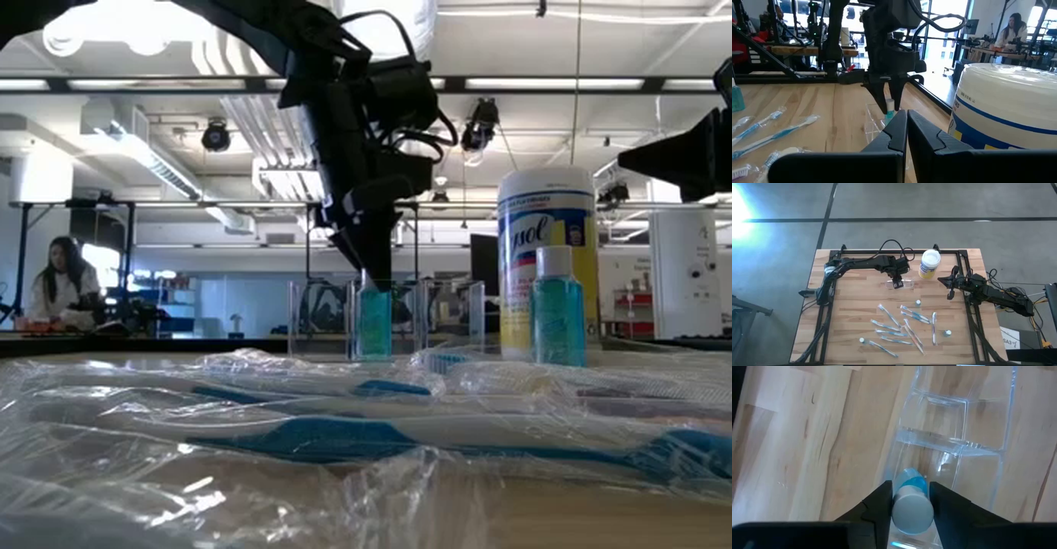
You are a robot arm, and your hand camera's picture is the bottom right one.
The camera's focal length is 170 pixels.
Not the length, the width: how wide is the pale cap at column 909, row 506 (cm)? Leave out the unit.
2.3
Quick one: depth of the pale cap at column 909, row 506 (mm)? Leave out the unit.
91
